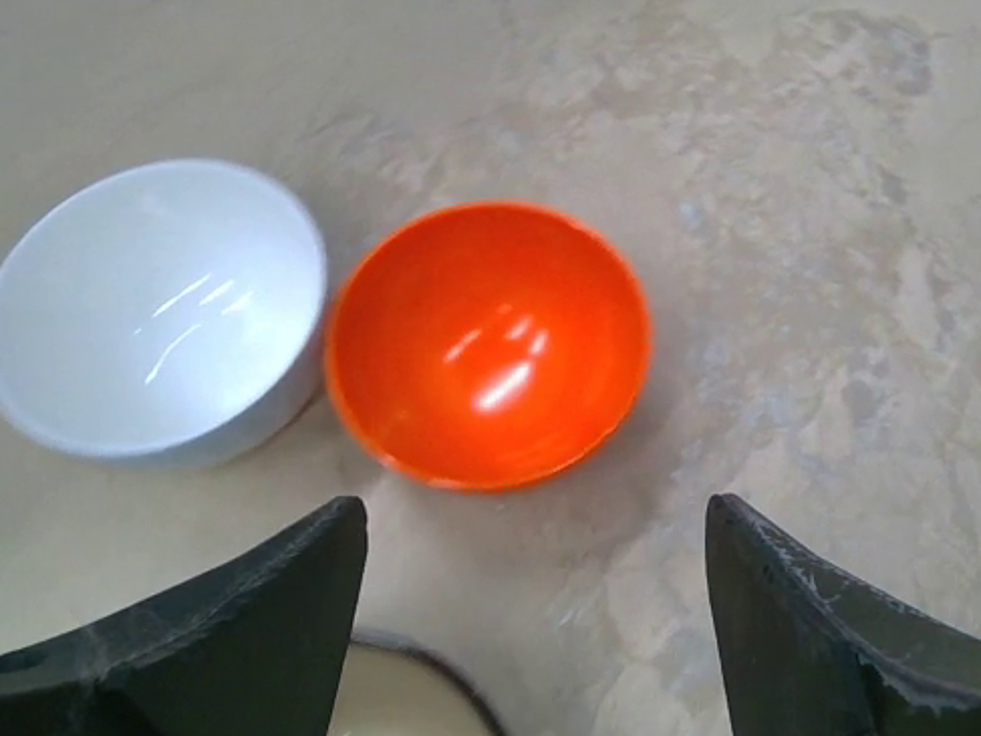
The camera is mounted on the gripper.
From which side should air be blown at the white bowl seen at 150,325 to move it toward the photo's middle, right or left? Left.
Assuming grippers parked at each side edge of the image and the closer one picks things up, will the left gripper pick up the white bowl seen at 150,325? Yes.
